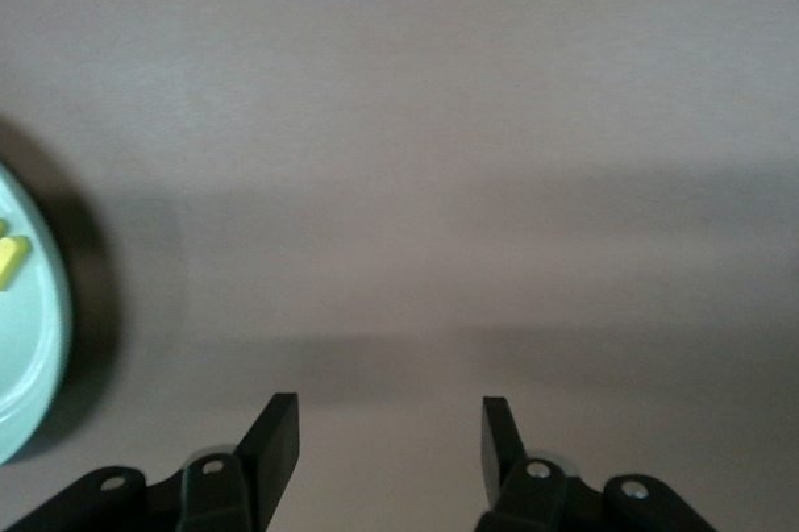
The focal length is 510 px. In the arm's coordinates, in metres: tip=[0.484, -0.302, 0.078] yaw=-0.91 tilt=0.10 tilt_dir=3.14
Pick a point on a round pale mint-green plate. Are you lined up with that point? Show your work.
Round pale mint-green plate: at (32, 306)
Spot straight below the gripper: (410, 341)
Gap right in the image ≈ -0.188 m
Gap up in the image ≈ 0.018 m
Image right, in the arm's axes = (cos(yaw), sin(yaw)) = (cos(-0.91), sin(-0.91)) = (0.614, -0.790)
Image up, in the arm's axes = (-sin(yaw), cos(yaw)) = (0.790, 0.614)
Move = gap right × image right + gap up × image up = -0.188 × (0.614, -0.790) + 0.018 × (0.790, 0.614) = (-0.101, 0.160) m
Goal = tip + move = (0.484, -0.302) + (-0.101, 0.160) = (0.383, -0.142) m
Distance to move = √((-0.101)² + 0.160²) = 0.189 m
Lined up (within 0.02 m)? 0.189 ≥ 0.02, so no
